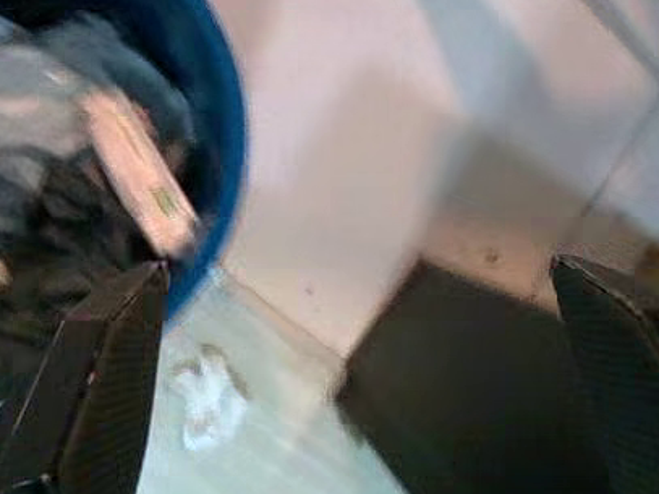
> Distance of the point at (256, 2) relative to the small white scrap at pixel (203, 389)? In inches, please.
15.3 inches.
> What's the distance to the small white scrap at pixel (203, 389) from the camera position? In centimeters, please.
65.7 centimeters.
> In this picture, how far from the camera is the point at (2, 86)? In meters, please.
0.432 meters.
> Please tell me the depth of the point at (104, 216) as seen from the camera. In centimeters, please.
42.3 centimeters.
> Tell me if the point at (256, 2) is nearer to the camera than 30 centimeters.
No.
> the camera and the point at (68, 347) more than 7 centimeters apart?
Yes.
